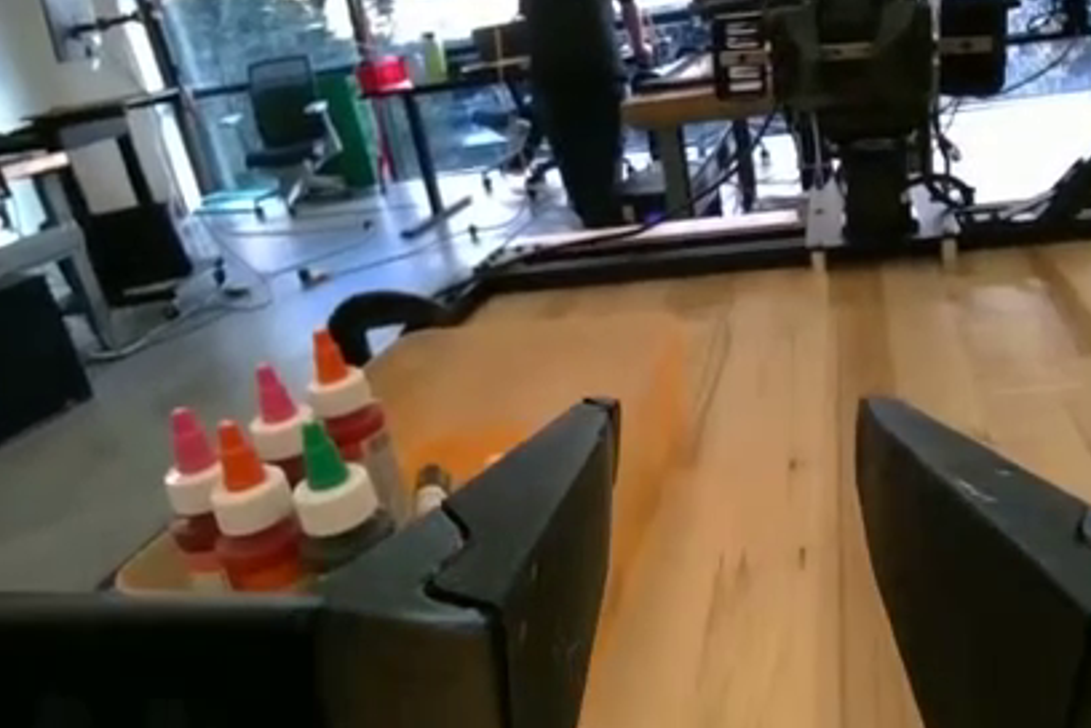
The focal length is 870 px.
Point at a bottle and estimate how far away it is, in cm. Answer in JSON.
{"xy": [255, 496], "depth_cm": 31.1}
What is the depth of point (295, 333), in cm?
345.4
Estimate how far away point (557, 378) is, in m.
0.534
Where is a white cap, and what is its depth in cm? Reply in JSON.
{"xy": [338, 509], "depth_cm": 30.6}
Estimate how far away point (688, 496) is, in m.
0.445
